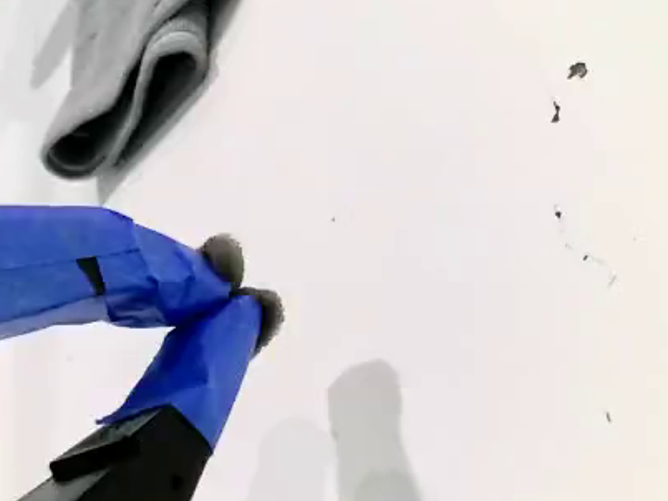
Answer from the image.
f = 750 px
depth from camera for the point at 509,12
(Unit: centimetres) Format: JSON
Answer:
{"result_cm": 15.6}
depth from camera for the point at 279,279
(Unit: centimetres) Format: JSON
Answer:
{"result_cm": 18.7}
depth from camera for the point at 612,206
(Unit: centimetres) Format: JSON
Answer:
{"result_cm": 12.5}
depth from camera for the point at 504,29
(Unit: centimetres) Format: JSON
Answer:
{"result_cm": 15.6}
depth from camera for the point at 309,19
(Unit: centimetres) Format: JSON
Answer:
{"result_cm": 21.6}
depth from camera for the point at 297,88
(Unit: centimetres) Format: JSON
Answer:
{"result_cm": 20.9}
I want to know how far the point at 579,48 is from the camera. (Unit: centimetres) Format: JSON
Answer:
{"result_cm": 14.0}
